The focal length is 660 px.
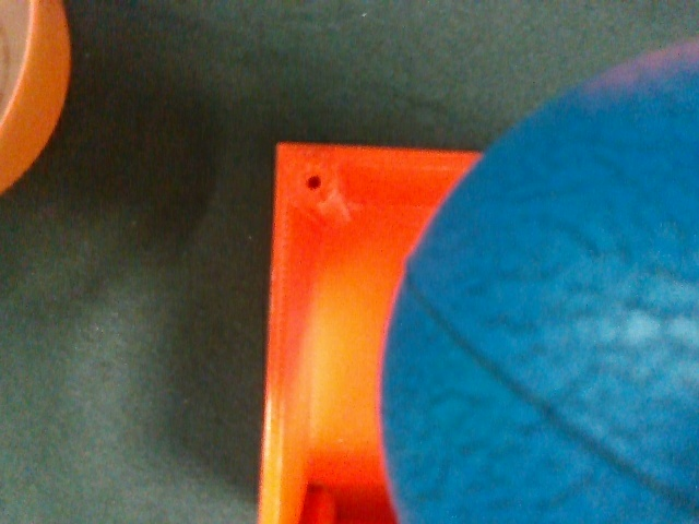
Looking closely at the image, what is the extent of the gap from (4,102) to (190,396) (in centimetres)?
9.5

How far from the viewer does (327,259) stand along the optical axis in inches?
7.78

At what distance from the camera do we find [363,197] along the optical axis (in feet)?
0.58

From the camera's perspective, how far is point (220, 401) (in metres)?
0.20

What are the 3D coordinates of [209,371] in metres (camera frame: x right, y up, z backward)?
(-0.043, -0.033, -0.201)

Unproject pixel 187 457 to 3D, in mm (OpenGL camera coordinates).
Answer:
(-49, -59, -201)

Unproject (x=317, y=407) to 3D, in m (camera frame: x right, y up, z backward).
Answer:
(-0.010, -0.043, -0.198)

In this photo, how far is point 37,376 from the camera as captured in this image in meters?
0.20

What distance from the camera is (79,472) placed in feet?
0.66

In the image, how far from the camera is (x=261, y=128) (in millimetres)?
200

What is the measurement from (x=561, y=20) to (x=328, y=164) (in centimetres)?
11.8

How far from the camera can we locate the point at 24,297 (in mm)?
202

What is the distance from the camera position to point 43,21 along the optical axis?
6.63 inches

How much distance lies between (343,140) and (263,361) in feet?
0.23

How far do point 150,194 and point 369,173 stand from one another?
97 mm

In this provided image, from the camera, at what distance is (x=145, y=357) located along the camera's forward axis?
201 millimetres

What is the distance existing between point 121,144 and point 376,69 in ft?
0.26

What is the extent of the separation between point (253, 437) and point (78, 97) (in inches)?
4.53
